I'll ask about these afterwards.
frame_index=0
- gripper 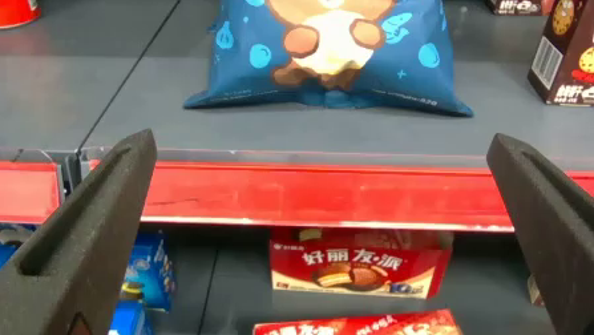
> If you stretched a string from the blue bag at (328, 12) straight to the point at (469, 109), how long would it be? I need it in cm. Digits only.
12.4
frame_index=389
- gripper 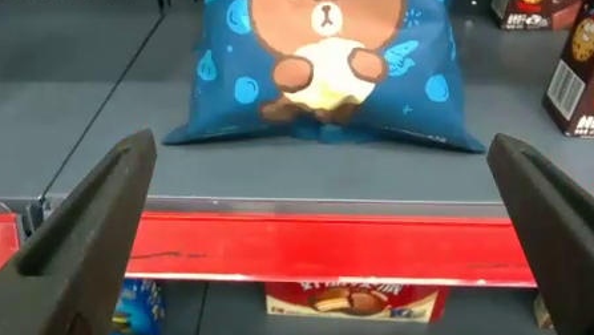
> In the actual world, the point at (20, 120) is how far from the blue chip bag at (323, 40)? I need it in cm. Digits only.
23.7
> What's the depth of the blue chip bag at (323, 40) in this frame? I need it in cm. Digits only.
24.7
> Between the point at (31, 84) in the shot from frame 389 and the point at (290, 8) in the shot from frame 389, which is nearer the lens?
point at (290, 8) in the shot from frame 389
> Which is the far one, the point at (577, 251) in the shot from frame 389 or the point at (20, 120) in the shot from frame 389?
point at (20, 120) in the shot from frame 389
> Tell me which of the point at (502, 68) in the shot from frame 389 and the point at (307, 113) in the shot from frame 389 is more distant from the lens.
point at (502, 68) in the shot from frame 389
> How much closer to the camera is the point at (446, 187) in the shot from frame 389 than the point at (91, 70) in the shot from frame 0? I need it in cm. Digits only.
11.9
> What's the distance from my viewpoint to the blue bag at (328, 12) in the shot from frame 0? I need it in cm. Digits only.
28.0
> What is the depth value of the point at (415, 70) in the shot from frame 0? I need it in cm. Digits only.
28.8
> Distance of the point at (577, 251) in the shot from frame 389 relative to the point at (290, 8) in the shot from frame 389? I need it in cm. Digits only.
20.2
